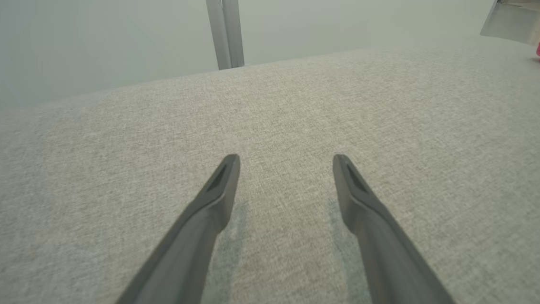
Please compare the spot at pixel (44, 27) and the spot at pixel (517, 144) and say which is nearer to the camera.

the spot at pixel (517, 144)

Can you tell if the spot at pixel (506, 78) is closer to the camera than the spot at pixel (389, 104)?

no

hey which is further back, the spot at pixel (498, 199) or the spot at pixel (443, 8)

the spot at pixel (443, 8)

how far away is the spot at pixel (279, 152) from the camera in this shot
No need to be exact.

~15 centimetres

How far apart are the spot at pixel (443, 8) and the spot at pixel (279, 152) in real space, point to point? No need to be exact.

~93 centimetres

